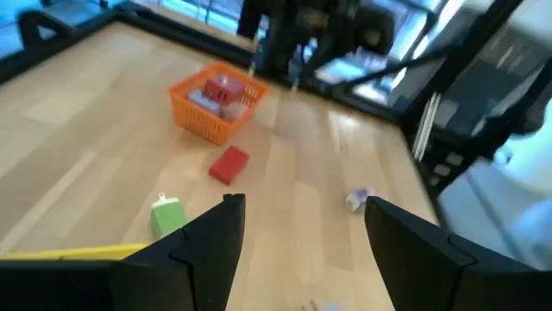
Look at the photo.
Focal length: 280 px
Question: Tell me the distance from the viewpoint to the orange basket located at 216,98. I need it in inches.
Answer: 16.9 in

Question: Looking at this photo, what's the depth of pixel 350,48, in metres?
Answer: 0.328 m

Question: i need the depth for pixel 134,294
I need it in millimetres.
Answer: 40 mm

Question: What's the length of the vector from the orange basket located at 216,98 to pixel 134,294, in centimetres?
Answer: 41.0 cm

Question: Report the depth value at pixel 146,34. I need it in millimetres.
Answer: 607 mm

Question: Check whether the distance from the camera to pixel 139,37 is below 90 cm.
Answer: yes

